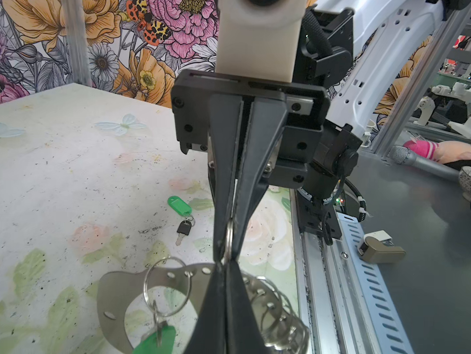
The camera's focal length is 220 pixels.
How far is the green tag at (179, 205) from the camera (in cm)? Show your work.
True size ≈ 4.6 cm
Edges: (169, 197), (189, 214)
Size in pixels = √((189 - 169)² + (214 - 197)²) = 26 px
Depth = focal length × true size / size in pixels = 220 × 4.6 / 26 = 38.9 cm
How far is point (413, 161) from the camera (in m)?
0.62
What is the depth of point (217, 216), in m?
0.10
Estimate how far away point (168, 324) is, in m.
0.23
